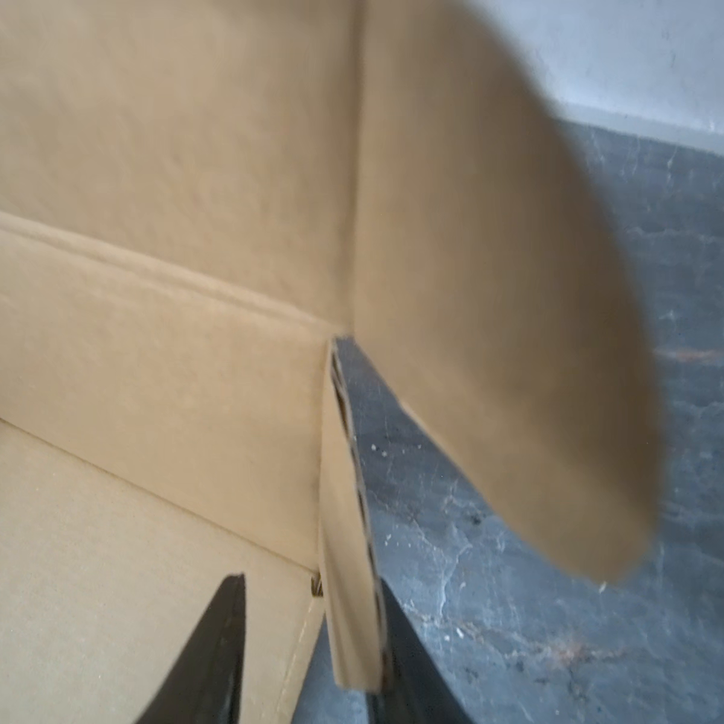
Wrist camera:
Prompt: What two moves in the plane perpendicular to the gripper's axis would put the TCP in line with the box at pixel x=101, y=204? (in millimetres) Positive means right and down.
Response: -31, -79

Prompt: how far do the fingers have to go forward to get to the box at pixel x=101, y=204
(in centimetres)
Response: 0.8

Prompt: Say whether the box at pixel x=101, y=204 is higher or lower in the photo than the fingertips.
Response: higher

